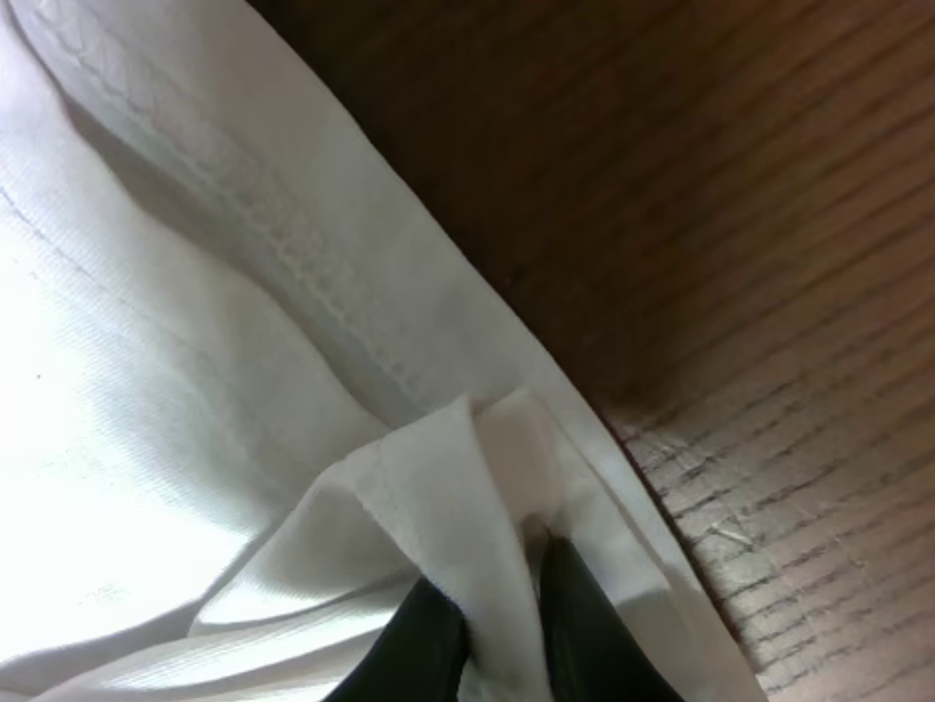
What is the fingertip distance to the white cloth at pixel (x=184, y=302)? A rough figure will do.
=> 6 cm
